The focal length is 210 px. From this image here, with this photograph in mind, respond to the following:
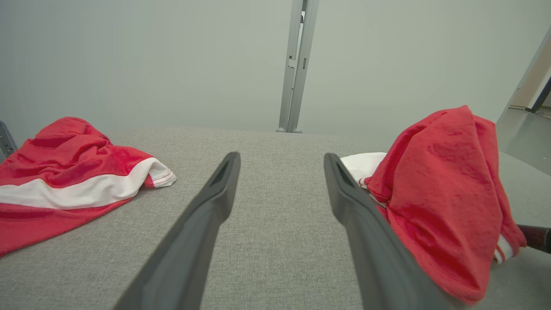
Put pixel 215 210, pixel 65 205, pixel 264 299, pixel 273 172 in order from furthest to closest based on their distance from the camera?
pixel 273 172 → pixel 65 205 → pixel 264 299 → pixel 215 210

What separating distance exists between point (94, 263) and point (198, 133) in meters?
0.278

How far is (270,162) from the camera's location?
35.0cm

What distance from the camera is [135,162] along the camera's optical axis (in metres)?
0.270

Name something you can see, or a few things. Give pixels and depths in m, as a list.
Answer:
- garment (439,193): 0.198 m

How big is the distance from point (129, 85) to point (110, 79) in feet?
0.184

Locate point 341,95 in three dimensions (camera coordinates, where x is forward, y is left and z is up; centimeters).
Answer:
(77.8, -24.6, 19.4)

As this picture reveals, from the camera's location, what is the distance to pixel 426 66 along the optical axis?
0.762 meters

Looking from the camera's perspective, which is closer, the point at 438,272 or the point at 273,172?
the point at 438,272

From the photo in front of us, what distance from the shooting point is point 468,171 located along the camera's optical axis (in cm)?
20.5

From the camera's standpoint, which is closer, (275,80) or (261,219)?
(261,219)

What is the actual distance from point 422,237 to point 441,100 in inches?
34.24

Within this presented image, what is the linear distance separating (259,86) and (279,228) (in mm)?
582

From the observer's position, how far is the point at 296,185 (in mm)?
303

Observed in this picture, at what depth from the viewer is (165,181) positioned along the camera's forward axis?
10.79 inches

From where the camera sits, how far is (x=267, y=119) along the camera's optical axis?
0.793 m

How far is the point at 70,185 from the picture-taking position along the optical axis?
235mm

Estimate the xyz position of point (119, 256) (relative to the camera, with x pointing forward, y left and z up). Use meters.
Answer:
(0.195, 0.149, -0.104)
